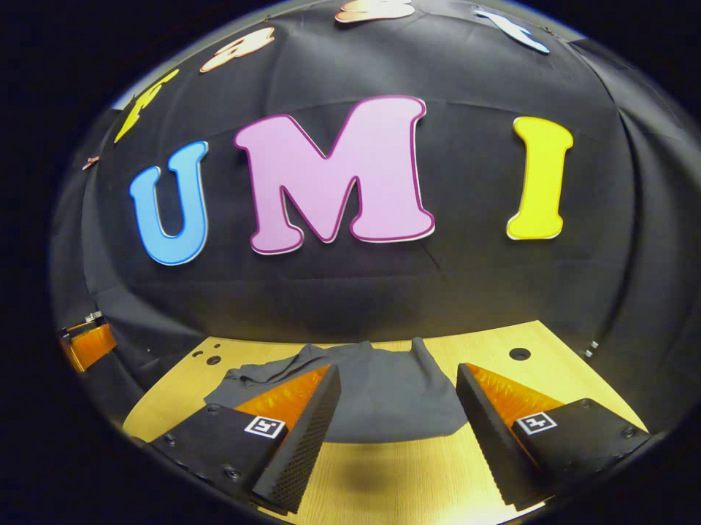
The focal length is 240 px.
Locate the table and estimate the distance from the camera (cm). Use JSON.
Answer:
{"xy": [510, 342], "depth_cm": 47.5}

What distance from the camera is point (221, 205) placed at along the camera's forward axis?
1.394ft

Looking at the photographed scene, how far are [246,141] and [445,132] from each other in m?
0.372

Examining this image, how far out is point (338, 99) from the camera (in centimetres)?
32.1

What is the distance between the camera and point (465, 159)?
35.0 cm

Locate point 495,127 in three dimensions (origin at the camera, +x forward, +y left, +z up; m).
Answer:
(0.309, -0.257, 0.302)

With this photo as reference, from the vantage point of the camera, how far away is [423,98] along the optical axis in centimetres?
30.6

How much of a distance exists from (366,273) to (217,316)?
0.481 m

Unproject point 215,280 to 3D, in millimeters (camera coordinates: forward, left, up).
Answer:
(519, 345, -47)

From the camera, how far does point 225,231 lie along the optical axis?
0.452 metres

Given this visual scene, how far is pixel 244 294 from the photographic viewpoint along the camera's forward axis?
1.782 ft

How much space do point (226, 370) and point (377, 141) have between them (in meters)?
0.721

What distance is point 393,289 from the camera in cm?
49.5

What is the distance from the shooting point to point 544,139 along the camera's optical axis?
292mm

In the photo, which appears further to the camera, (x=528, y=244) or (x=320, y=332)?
(x=320, y=332)

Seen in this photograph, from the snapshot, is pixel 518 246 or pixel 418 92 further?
pixel 518 246

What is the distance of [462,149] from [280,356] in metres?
0.713
